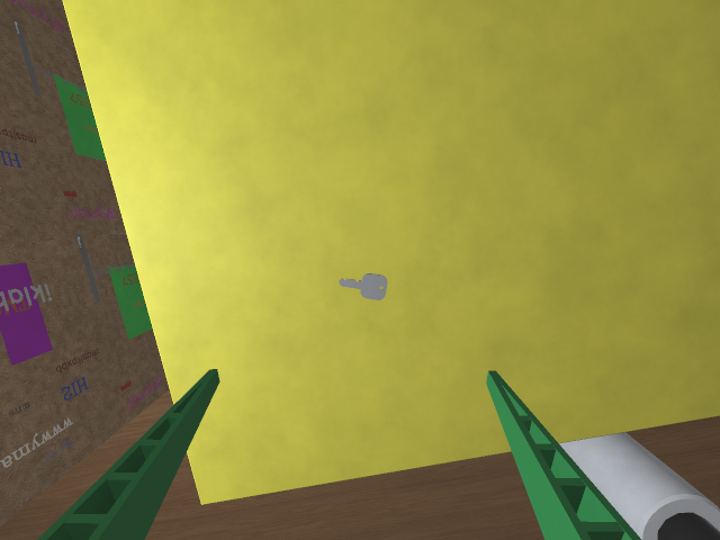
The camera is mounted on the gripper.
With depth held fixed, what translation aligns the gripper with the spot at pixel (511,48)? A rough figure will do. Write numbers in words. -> right: fourteen centimetres, up: fifteen centimetres
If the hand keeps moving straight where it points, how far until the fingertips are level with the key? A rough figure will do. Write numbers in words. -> twenty-one centimetres
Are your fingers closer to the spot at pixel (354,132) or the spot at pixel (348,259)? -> the spot at pixel (348,259)
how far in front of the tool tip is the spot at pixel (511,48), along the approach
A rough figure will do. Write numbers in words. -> twenty-eight centimetres
